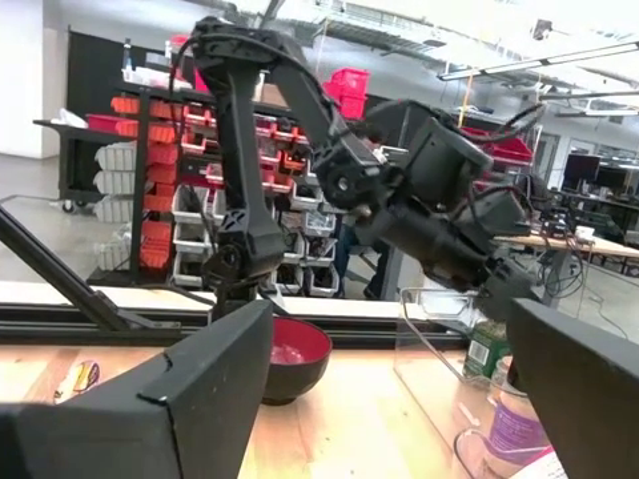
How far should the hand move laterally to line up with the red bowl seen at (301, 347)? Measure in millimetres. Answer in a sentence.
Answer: The side-to-side move that centers the gripper on the red bowl seen at (301, 347) is 65 millimeters to the left.
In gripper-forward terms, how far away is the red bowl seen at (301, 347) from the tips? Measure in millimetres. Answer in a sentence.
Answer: Along where the gripper points, the separation between its tips and the red bowl seen at (301, 347) is 339 millimeters.
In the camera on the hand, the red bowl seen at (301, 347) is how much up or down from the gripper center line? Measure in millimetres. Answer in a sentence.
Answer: The up/down move of the end effector in its own frame that lines it up with the red bowl seen at (301, 347) is 242 millimeters down.
